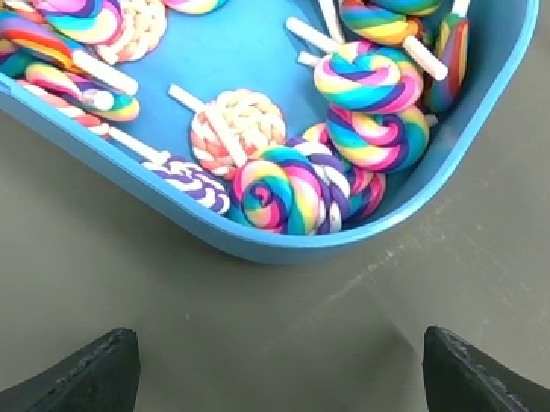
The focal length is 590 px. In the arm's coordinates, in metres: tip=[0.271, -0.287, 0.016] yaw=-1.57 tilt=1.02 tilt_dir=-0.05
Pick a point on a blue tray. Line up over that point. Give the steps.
Blue tray: pixel (231, 47)
Where the gripper would land: (269, 345)
Gap right in the image ~ -0.013 m
Gap up in the image ~ 0.097 m
Image right, in the arm's axes = (cos(yaw), sin(yaw)) = (cos(-1.57), sin(-1.57)) = (0.001, -1.000)
Image up, in the arm's axes = (-sin(yaw), cos(yaw)) = (1.000, 0.001)
Move = gap right * image right + gap up * image up = -0.013 * (0.001, -1.000) + 0.097 * (1.000, 0.001) = (0.097, 0.013) m
Goal = tip + move = (0.271, -0.287) + (0.097, 0.013) = (0.368, -0.274) m
Length of the move = sqrt(0.097**2 + 0.013**2) = 0.098 m
Lined up before the move (within 0.02 m)? 0.098 >= 0.02, so no
